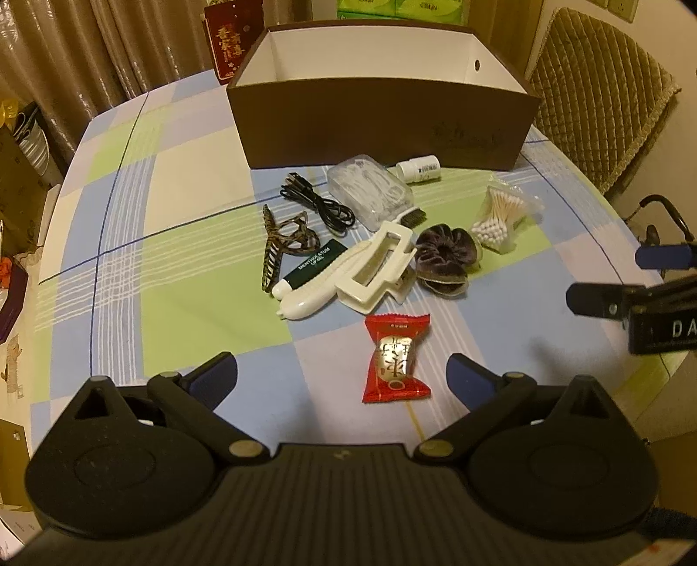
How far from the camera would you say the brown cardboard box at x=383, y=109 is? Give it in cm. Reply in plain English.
It's 31.5 cm away.
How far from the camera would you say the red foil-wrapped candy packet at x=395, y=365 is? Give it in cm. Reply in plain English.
I'd say 23.4 cm.
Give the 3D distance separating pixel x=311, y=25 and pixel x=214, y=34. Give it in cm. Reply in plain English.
It comes to 17.3 cm.
